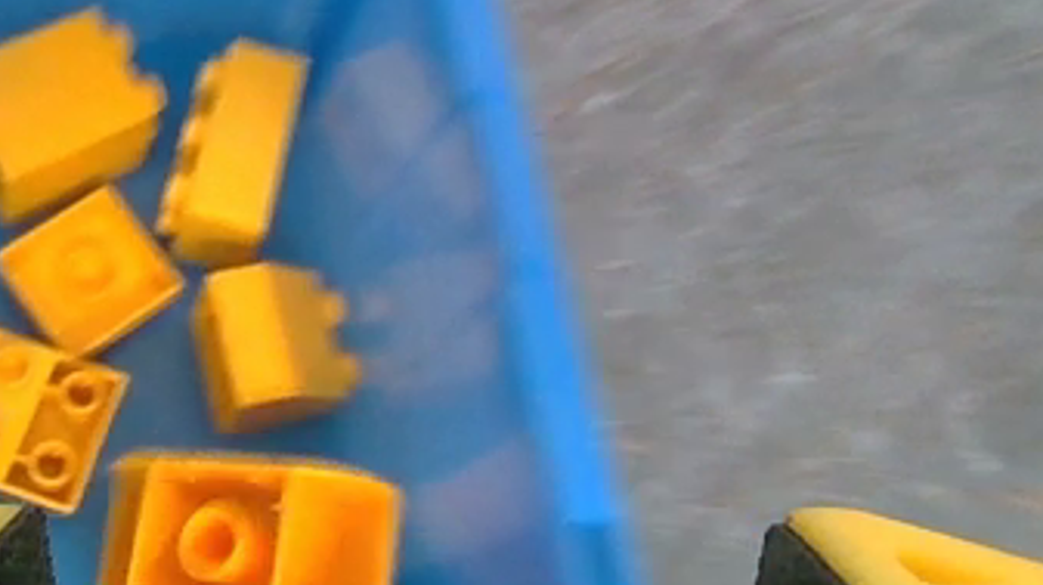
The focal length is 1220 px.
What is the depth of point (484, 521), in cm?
21.8
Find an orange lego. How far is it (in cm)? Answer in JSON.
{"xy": [236, 546], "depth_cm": 24.6}
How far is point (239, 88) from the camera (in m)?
0.302
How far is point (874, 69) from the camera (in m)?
0.405
